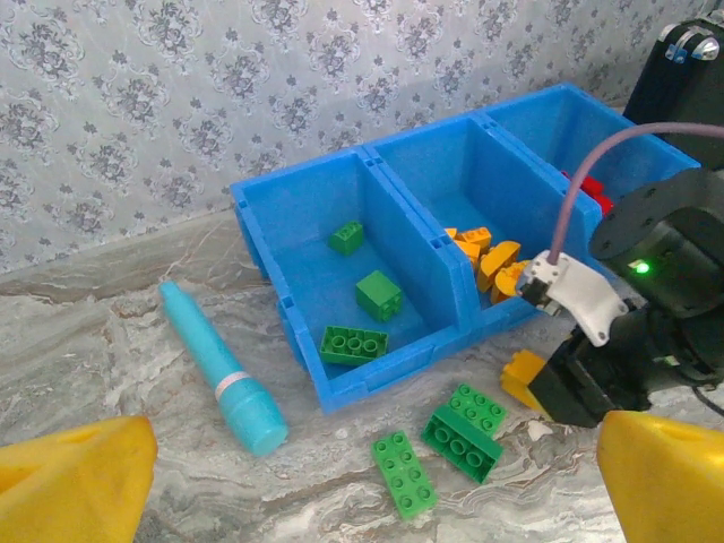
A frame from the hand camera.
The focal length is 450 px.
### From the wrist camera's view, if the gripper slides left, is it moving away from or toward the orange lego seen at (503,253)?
away from

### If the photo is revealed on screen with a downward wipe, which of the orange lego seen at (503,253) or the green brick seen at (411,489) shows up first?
the orange lego

